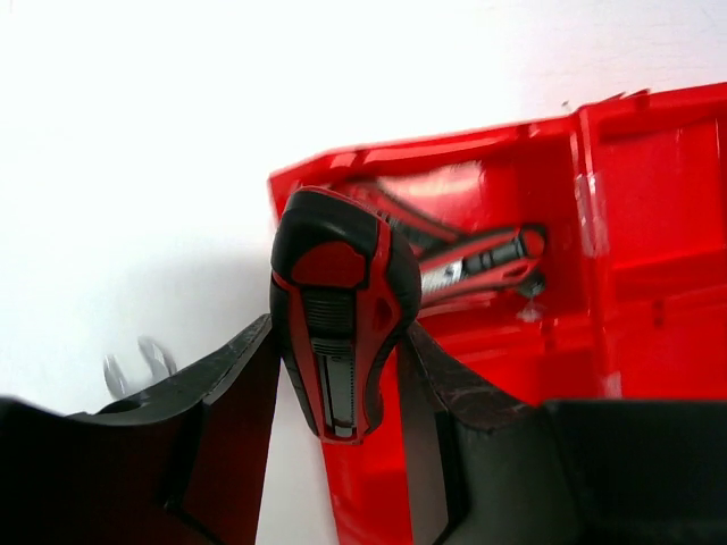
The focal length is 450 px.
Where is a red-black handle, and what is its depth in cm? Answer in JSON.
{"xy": [347, 278], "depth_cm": 10.5}
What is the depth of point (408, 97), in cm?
30.6
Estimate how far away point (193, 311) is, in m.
0.32
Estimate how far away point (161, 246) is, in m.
0.31
